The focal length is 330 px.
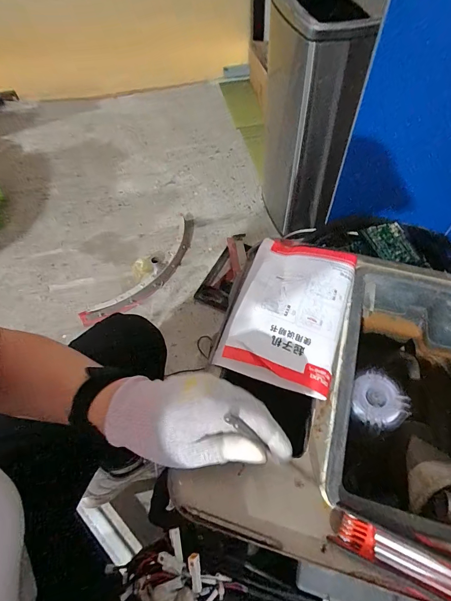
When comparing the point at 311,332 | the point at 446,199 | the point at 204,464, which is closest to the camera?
the point at 204,464

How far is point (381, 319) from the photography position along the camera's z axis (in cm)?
52.6

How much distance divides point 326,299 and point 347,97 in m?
0.769

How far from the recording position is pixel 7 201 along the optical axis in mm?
1478

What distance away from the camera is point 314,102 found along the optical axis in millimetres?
879

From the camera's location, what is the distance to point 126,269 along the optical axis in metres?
1.247

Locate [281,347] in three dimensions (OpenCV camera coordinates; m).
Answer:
(0.066, 0.054, 0.376)

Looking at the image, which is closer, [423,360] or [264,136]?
[423,360]

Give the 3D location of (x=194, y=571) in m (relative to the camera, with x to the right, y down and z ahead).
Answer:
(-0.024, 0.218, 0.265)

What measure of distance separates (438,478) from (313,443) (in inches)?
6.03

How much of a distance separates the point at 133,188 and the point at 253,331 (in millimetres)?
1244

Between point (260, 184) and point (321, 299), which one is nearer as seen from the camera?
point (321, 299)

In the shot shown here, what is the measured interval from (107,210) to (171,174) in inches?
13.22

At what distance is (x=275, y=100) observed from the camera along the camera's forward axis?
1400mm

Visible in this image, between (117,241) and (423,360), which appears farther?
(117,241)

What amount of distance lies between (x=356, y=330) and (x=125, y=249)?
1.061 meters

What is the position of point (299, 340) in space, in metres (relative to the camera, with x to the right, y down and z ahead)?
(0.087, 0.047, 0.380)

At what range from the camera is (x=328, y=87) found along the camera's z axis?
86.2 cm

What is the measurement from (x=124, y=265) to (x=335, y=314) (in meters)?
1.002

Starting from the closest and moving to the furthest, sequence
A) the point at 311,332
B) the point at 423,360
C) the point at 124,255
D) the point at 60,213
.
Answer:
the point at 311,332 → the point at 423,360 → the point at 124,255 → the point at 60,213

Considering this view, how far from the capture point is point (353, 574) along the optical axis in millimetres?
278

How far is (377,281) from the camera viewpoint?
454 mm

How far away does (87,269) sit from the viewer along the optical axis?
49.78 inches
